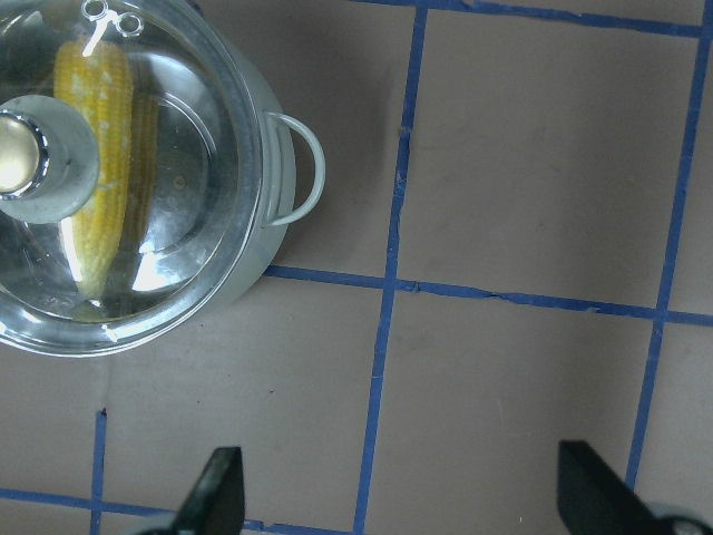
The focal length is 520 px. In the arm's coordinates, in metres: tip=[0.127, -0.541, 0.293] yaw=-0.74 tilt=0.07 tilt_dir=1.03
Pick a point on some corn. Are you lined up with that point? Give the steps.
Corn: at (108, 190)
Going straight down, the gripper lands at: (378, 317)
Error right in the picture ≈ -0.191 m
Error up in the picture ≈ 0.106 m
Picture right, in the arm's axes = (cos(yaw), sin(yaw)) = (cos(-0.74), sin(-0.74)) = (0.738, -0.674)
Picture up, in the arm's axes = (-sin(yaw), cos(yaw)) = (0.674, 0.738)
Move = error right × picture right + error up × picture up = -0.191 × (0.738, -0.674) + 0.106 × (0.674, 0.738) = (-0.070, 0.207) m
Target = tip + move = (0.127, -0.541) + (-0.070, 0.207) = (0.057, -0.334) m
Length of the move = √((-0.070)² + 0.207²) = 0.219 m
Lined up (within 0.02 m)? 0.219 ≥ 0.02, so no
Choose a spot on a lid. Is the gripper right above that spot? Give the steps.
Lid: at (178, 212)
Going straight down, the gripper lands at: (378, 317)
Error right in the picture ≈ -0.157 m
Error up in the picture ≈ 0.093 m
Picture right, in the arm's axes = (cos(yaw), sin(yaw)) = (cos(-0.74), sin(-0.74)) = (0.738, -0.674)
Picture up, in the arm's axes = (-sin(yaw), cos(yaw)) = (0.674, 0.738)
Move = error right × picture right + error up × picture up = -0.157 × (0.738, -0.674) + 0.093 × (0.674, 0.738) = (-0.053, 0.174) m
Target = tip + move = (0.127, -0.541) + (-0.053, 0.174) = (0.074, -0.367) m
Length of the move = √((-0.053)² + 0.174²) = 0.182 m
Lined up (within 0.02 m)? 0.182 ≥ 0.02, so no
